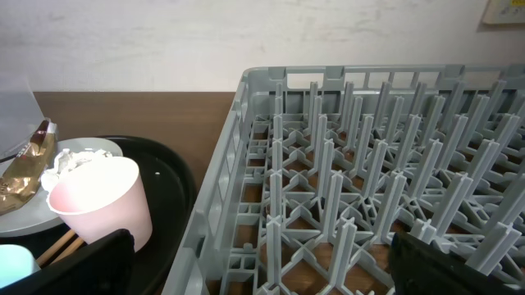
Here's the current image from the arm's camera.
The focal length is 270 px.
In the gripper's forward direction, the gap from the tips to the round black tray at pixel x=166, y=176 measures 10.2 inches.
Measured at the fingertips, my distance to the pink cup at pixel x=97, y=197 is 10.1 inches.
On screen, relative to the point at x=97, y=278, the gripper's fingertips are higher.
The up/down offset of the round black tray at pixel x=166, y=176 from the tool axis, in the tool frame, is 5.0 inches down.
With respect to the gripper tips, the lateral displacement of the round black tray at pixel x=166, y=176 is 5.4 inches to the left.
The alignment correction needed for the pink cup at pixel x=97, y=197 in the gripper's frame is 6.9 inches to the left and 3.8 inches down.
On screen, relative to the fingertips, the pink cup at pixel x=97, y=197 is higher.
